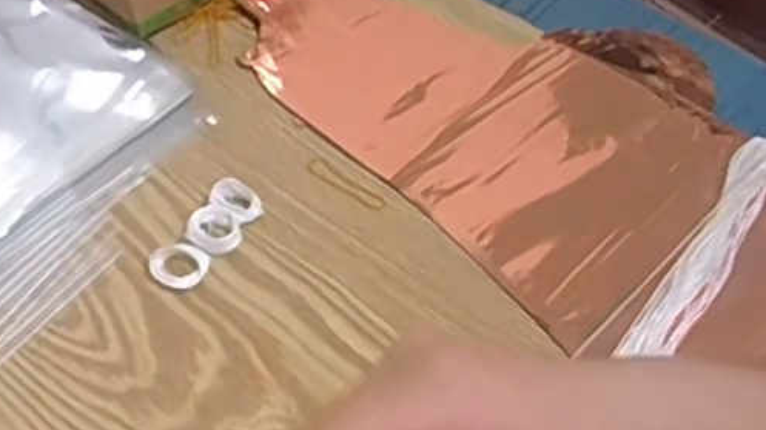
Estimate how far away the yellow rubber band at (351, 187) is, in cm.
50.0
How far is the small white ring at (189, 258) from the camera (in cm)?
46.2
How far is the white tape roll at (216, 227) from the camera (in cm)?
47.5
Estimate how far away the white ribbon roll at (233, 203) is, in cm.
48.5
